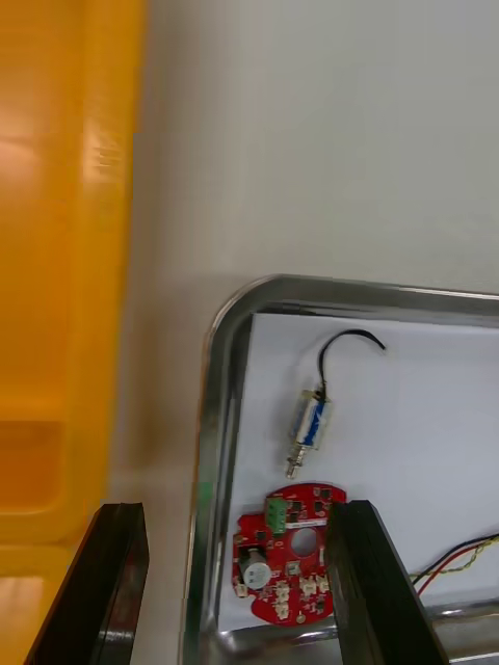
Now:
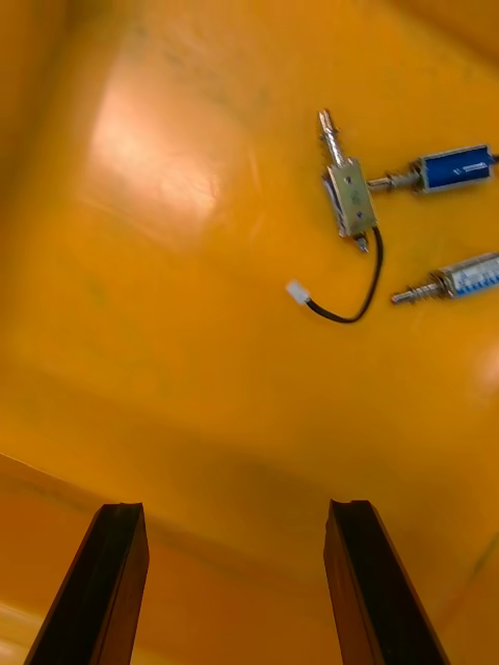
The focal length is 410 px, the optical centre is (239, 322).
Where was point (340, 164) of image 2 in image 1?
out of view
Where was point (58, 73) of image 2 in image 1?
out of view
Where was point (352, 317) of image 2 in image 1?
out of view
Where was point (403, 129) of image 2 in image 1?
out of view
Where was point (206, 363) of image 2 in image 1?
out of view
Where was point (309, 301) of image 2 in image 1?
out of view
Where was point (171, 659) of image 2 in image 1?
out of view
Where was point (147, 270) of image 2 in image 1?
out of view
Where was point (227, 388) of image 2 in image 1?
out of view
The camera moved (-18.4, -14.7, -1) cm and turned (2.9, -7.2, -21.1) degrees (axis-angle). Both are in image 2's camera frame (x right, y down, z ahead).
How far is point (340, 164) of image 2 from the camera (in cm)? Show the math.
In image 1: out of view, so can't triangulate
Estimated depth ≈ 17.0 cm
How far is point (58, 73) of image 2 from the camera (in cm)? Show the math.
In image 1: out of view, so can't triangulate
Estimated depth ≈ 17.0 cm
